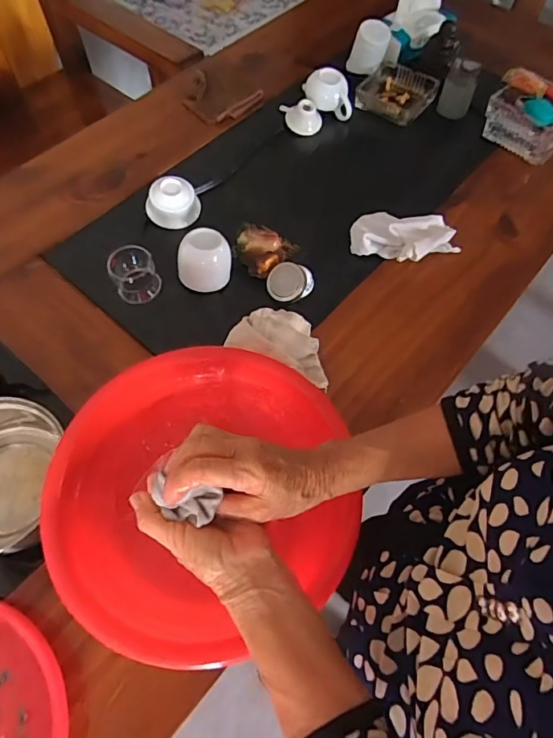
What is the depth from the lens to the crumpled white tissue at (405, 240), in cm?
72.0
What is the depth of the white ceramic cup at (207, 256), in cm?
68.6
